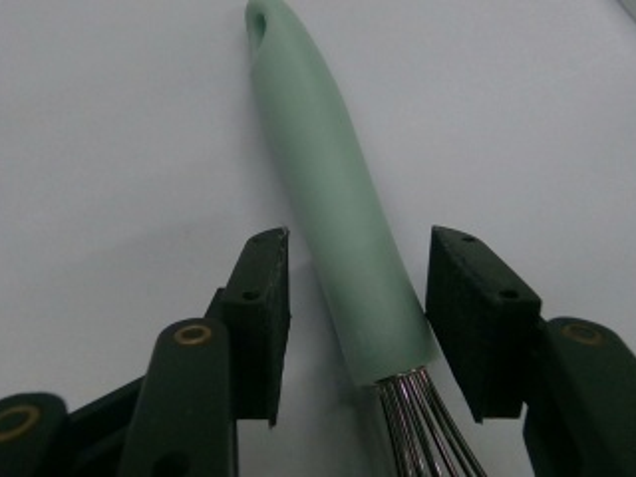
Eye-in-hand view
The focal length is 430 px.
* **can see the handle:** 1
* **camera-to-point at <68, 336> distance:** 11.9 centimetres
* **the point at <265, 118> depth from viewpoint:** 12.6 centimetres
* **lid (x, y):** not found
